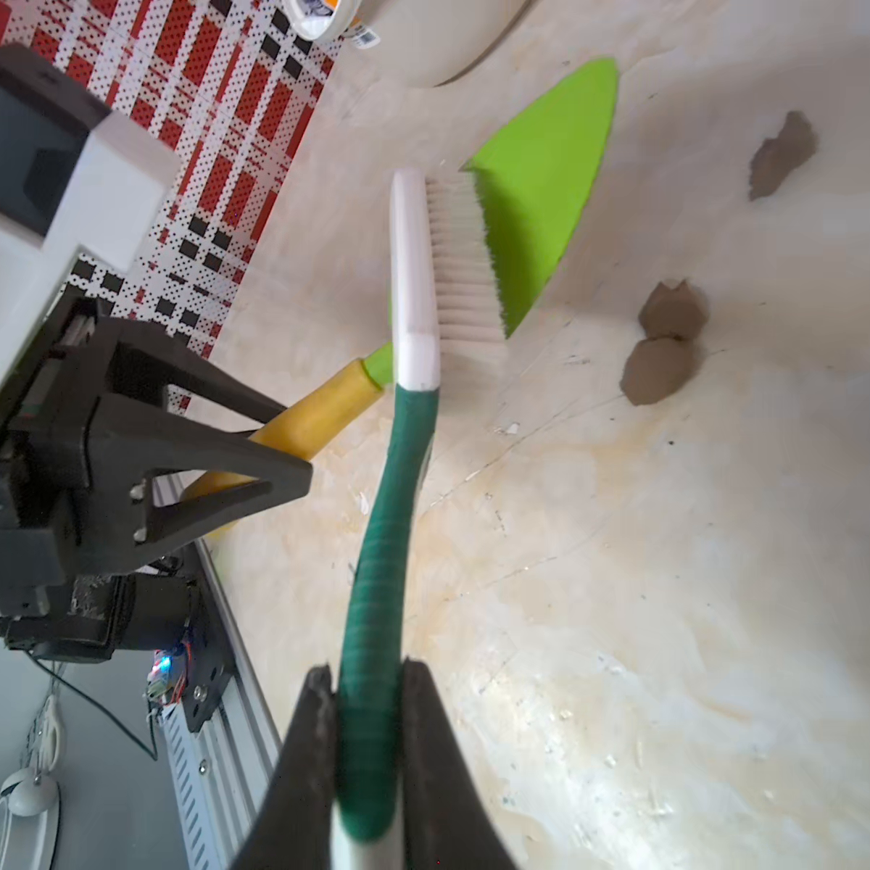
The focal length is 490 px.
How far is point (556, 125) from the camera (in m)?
0.152
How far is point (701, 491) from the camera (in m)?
0.186
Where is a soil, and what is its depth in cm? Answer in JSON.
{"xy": [671, 309], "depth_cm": 20.3}
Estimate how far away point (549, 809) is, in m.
0.196
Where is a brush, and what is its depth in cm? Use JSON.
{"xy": [381, 526], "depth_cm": 10.0}
